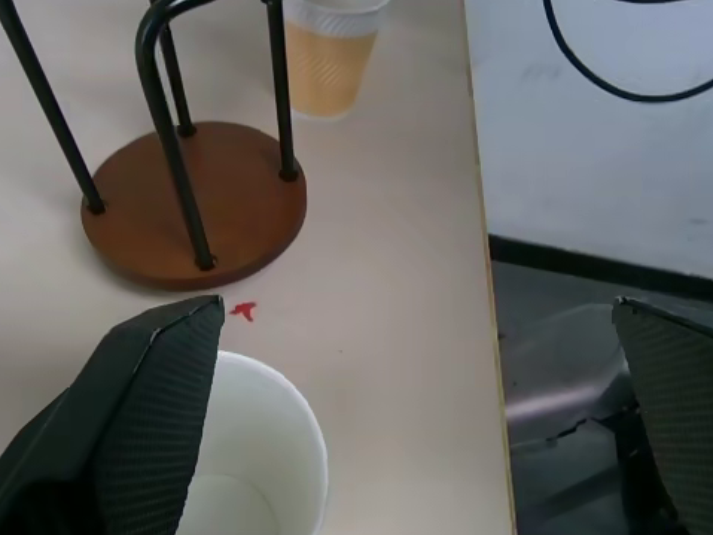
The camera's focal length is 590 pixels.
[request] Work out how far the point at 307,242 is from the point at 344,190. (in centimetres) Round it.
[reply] 5 cm
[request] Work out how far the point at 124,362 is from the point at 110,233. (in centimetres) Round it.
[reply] 23 cm
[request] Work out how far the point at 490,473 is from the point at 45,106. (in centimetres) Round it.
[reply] 25 cm
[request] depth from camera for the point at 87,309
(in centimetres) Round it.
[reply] 28 cm
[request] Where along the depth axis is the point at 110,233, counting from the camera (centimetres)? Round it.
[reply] 28 cm
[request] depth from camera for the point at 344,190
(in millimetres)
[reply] 356 mm
